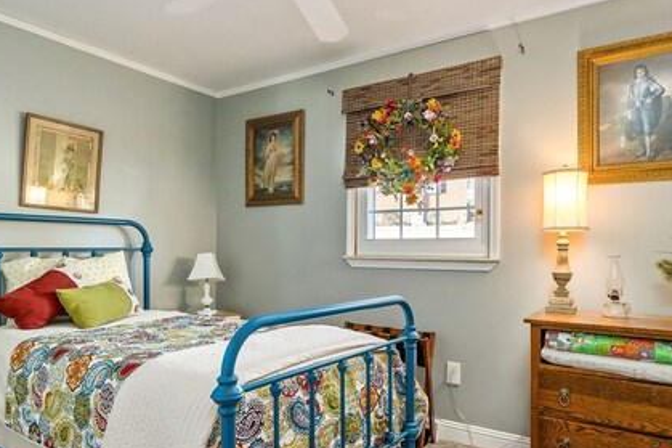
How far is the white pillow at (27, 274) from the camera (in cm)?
263.1
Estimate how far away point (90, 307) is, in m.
2.508
